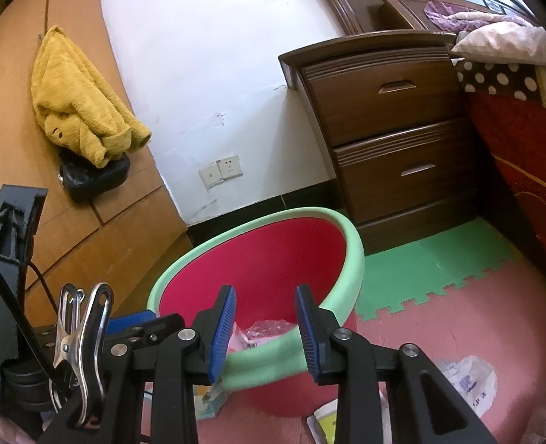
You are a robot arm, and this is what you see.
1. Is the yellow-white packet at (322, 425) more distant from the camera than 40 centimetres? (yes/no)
No
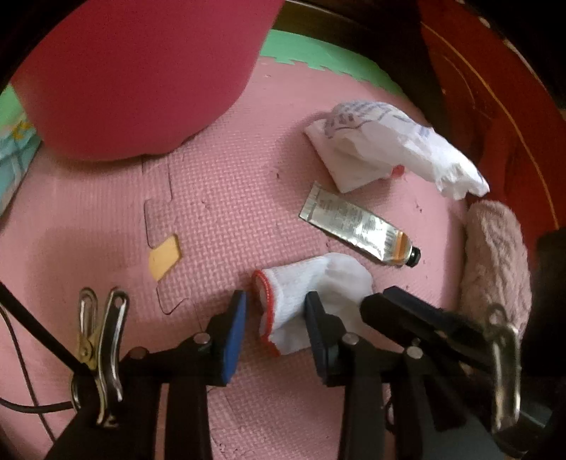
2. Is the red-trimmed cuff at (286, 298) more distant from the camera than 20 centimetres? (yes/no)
No
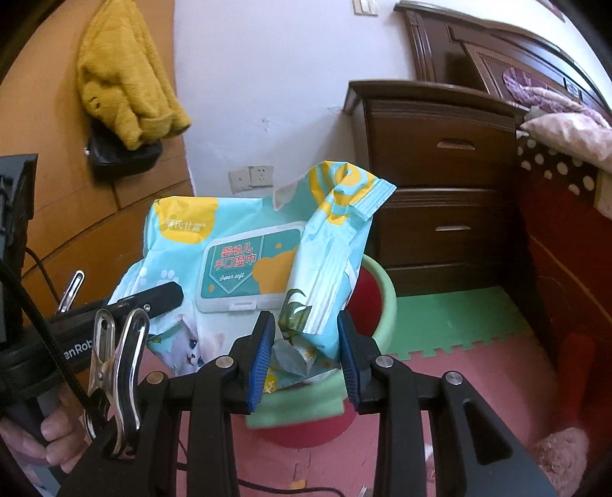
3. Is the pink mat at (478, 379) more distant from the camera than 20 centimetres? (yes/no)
Yes
